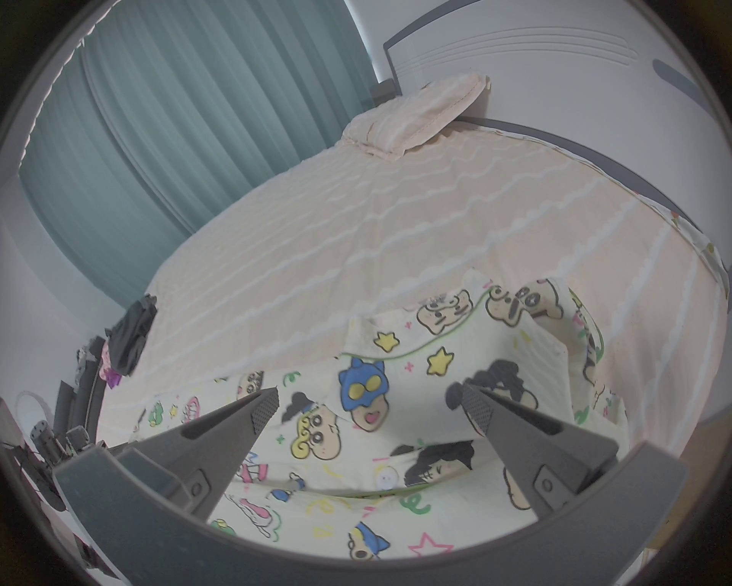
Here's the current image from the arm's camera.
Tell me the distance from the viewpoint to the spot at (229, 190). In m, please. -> Approximately 1.142 meters
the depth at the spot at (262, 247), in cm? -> Approximately 39.6 centimeters
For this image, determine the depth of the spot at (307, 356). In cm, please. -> Approximately 19.8 centimeters
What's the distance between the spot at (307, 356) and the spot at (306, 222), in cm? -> Approximately 28.6 centimeters
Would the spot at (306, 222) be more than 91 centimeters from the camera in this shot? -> No
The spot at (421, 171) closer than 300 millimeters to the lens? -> No
